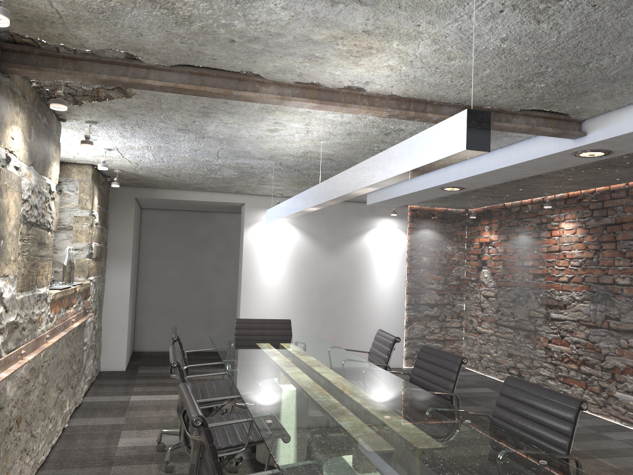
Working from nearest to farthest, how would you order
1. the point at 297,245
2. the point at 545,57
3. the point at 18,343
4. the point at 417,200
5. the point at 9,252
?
1. the point at 545,57
2. the point at 9,252
3. the point at 18,343
4. the point at 417,200
5. the point at 297,245

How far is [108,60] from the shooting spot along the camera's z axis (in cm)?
236

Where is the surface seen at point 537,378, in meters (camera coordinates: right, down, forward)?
(1.86, 1.19, 4.62)

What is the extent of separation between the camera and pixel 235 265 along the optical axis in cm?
807

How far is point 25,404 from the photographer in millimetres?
2915

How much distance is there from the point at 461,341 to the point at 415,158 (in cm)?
445

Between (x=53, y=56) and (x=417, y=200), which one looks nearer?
(x=53, y=56)

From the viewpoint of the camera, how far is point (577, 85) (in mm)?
2447

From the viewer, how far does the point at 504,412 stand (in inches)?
94.7

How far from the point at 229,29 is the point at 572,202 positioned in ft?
10.9

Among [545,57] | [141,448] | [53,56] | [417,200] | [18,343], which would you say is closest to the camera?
[545,57]

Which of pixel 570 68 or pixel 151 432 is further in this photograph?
pixel 151 432

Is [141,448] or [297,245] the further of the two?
[297,245]

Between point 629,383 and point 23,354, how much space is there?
12.2 ft

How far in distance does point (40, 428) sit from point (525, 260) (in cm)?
395

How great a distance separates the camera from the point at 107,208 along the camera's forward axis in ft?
20.5

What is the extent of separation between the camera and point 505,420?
93.5 inches

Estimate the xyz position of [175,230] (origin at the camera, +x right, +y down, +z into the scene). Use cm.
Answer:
(-203, -10, 786)

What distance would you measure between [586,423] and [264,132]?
10.4 feet

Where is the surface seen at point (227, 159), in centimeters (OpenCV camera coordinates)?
(-74, -65, 456)

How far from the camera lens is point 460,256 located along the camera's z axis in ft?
19.5

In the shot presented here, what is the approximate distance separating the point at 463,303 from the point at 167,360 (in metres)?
3.82

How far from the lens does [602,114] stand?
113 inches
